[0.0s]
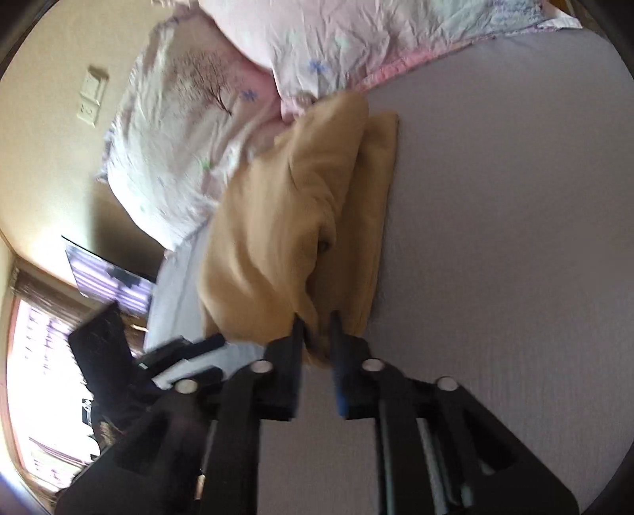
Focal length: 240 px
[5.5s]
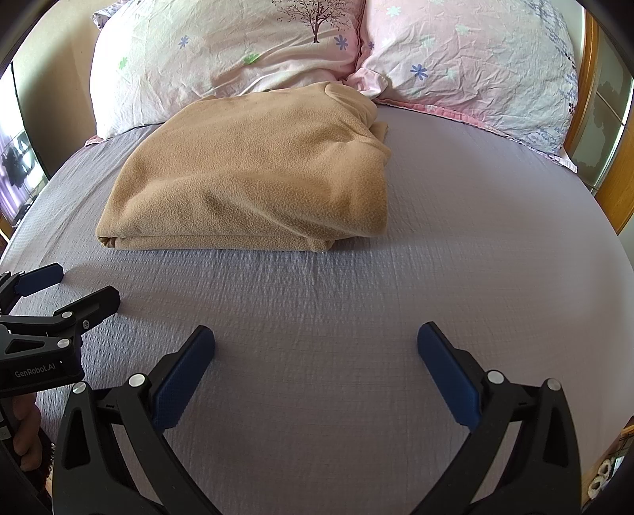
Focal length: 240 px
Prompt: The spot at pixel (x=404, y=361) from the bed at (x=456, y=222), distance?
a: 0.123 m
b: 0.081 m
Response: a

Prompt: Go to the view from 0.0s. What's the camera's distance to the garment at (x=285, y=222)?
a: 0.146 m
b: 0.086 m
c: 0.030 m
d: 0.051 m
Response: a

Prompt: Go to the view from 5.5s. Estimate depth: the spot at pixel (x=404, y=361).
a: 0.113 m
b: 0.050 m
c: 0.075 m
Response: a

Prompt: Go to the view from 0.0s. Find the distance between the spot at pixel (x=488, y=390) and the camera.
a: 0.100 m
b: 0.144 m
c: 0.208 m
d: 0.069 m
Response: a

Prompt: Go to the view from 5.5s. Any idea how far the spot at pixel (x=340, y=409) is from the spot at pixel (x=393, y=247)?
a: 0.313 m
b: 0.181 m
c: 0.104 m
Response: c

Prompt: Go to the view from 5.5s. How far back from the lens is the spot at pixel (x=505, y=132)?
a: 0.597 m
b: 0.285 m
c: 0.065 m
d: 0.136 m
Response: b

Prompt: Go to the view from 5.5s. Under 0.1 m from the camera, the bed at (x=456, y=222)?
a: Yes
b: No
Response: b

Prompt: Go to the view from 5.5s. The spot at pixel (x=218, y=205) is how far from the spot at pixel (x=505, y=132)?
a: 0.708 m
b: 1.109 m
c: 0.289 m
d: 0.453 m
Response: d

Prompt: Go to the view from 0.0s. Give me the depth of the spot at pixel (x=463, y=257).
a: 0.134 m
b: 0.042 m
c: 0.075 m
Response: a

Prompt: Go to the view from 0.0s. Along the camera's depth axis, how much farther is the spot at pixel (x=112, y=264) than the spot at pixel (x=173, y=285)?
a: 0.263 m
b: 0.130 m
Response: a

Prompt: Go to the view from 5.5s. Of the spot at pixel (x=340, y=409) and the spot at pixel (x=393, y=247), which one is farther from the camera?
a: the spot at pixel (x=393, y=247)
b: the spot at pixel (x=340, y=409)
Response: a

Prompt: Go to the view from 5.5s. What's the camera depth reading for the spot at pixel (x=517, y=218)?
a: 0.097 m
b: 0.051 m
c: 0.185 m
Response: c

